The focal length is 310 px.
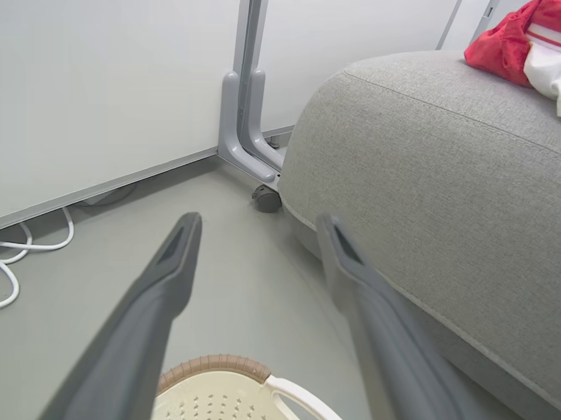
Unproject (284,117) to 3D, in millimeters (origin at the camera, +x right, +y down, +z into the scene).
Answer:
(12, -250, 822)

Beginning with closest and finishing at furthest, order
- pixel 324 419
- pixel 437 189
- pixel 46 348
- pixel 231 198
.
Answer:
pixel 324 419, pixel 437 189, pixel 46 348, pixel 231 198

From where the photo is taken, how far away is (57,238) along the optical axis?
0.506 metres

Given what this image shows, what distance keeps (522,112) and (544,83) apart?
4.8cm

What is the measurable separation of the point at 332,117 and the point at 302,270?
28.5 cm

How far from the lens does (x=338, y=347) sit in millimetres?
461

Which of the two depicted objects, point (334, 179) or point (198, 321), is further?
point (198, 321)

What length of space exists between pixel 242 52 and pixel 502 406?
71.3cm

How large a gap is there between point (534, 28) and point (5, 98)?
61.5 centimetres

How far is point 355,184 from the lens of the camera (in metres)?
0.388

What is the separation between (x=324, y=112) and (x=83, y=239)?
0.454 metres

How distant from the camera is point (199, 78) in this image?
0.553 meters

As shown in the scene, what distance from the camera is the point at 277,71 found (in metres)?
0.701

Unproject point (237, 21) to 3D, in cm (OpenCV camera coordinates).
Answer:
(-7.9, -34.8, 54.8)

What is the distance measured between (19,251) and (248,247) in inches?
14.86

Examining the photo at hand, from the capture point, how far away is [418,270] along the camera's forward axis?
370 millimetres

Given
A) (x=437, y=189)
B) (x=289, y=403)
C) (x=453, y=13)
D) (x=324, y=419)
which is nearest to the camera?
(x=324, y=419)

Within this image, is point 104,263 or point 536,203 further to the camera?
point 104,263

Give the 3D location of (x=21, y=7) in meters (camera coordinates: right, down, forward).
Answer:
(-0.292, -0.229, 0.314)

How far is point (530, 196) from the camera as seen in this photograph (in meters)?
0.277

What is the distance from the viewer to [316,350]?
452 millimetres

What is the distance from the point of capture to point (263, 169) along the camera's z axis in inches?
26.18

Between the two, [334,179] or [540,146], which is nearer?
[540,146]
